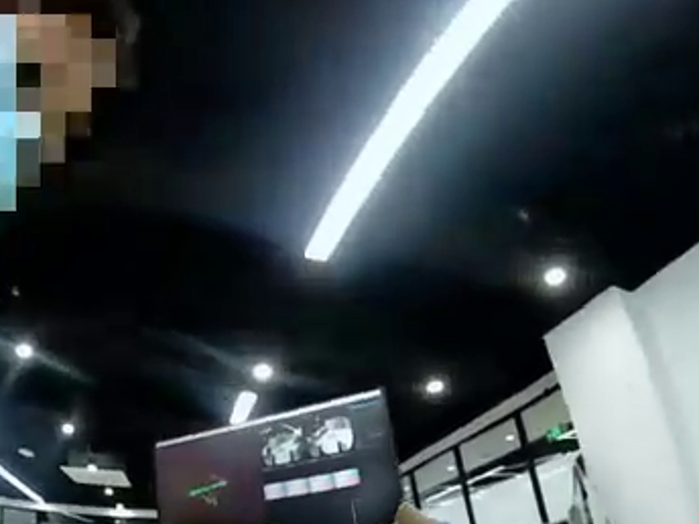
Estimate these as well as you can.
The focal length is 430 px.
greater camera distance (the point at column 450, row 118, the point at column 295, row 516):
the point at column 450, row 118
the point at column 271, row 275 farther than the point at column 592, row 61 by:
101 centimetres
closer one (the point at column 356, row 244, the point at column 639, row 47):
the point at column 639, row 47
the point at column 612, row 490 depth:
203 centimetres
